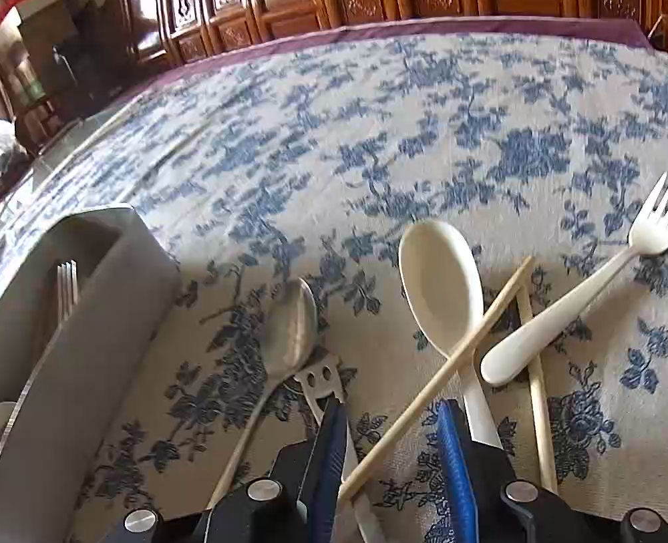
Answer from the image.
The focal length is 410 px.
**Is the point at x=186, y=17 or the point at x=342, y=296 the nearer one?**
the point at x=342, y=296

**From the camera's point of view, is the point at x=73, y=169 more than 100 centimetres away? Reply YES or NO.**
NO

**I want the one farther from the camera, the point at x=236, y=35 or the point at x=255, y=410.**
the point at x=236, y=35

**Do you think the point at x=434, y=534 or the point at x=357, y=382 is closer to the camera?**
the point at x=434, y=534

